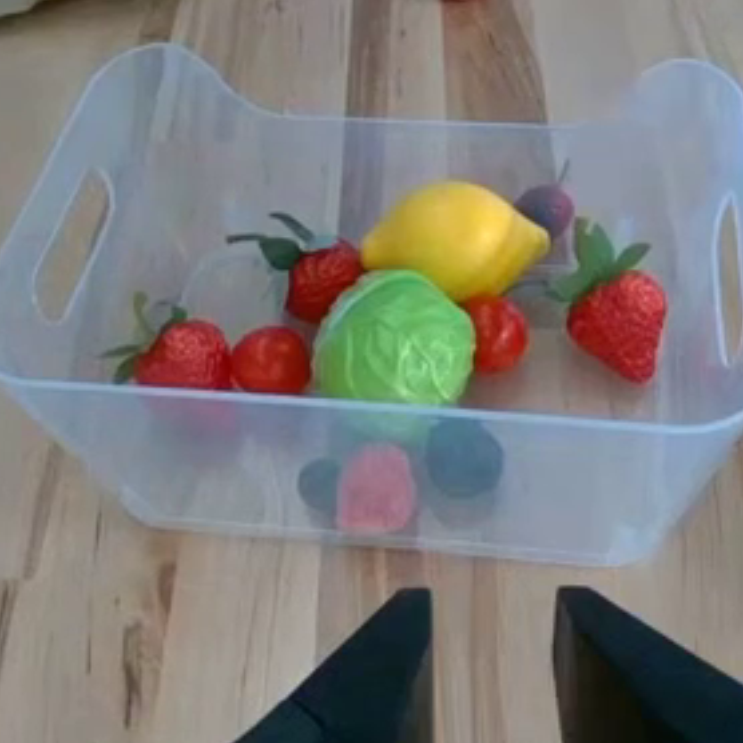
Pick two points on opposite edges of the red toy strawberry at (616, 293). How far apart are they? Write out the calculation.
Physical size ≈ 4.1 cm
Edge pixels: (595, 353), (634, 245)
Apparent size = √((634 - 595)² + (353 - 245)²) = 115 px
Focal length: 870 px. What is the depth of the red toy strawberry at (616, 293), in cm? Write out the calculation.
Distance = focal length · physical size / apparent size = 870 · 4.1 / 115 = 31.0 cm
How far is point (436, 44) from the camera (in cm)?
41.0
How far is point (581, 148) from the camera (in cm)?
30.9
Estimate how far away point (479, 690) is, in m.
0.243
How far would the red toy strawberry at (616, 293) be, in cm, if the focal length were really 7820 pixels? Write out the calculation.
Distance = focal length · physical size / apparent size = 7820 · 4.1 / 115 = 278.8 cm
